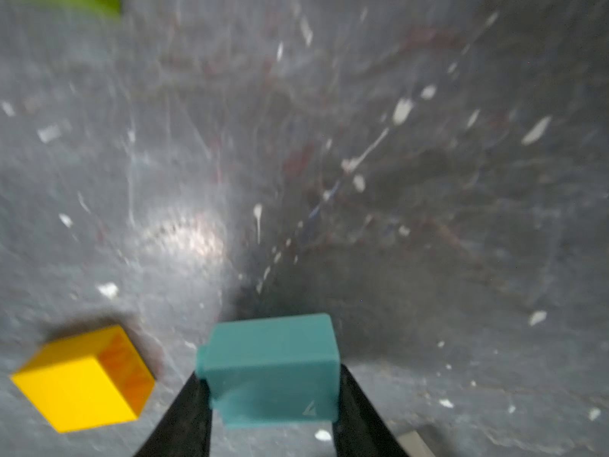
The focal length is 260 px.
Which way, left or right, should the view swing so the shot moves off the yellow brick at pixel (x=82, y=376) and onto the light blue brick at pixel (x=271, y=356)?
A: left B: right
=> B
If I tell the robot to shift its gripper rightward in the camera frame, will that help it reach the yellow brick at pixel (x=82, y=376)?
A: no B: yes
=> A
